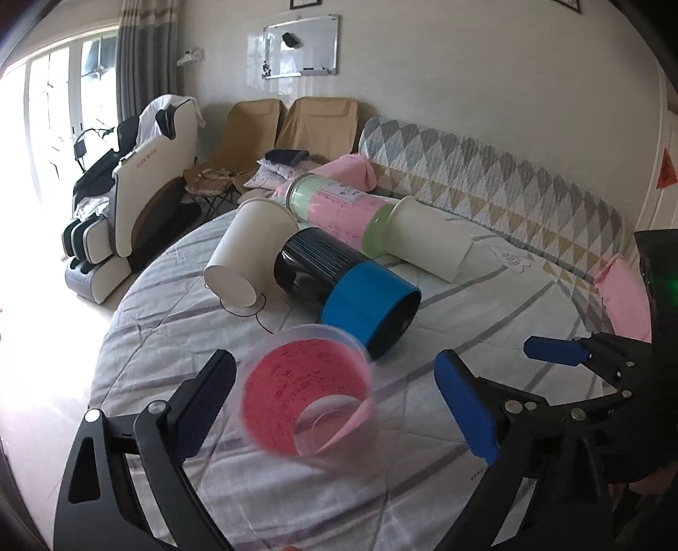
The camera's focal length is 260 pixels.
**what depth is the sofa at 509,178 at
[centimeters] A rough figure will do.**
approx. 97cm

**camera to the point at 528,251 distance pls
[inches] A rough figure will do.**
approx. 40in

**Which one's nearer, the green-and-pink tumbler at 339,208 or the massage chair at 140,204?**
the green-and-pink tumbler

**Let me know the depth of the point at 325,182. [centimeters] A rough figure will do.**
approx. 30cm

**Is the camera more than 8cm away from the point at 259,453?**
yes

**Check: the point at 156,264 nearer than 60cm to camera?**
yes

